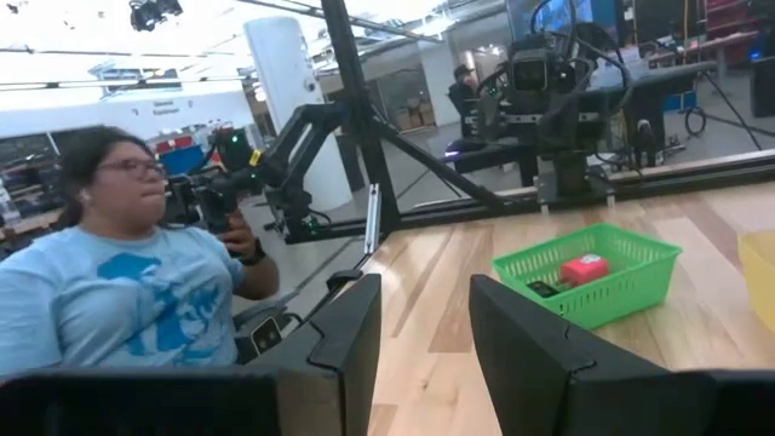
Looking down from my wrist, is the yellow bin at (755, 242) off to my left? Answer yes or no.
No

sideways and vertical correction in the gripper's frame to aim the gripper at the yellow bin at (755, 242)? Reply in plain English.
Move 312 mm right and 84 mm down.

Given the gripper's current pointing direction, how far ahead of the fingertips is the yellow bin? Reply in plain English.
Still 222 mm.

